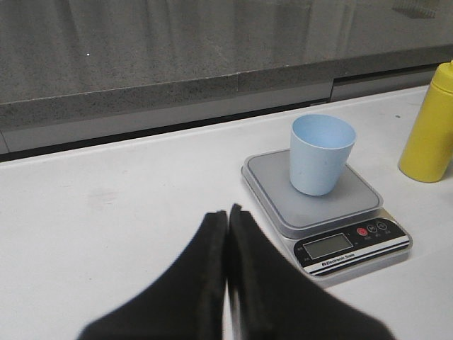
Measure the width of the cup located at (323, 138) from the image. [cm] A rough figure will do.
Approximately 7 cm.

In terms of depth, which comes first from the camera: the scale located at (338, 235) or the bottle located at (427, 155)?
The scale.

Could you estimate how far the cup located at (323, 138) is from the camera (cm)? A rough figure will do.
Approximately 44 cm.

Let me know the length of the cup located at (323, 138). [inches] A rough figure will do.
Approximately 4 in.

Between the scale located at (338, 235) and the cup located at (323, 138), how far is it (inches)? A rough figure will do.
Approximately 5 in.

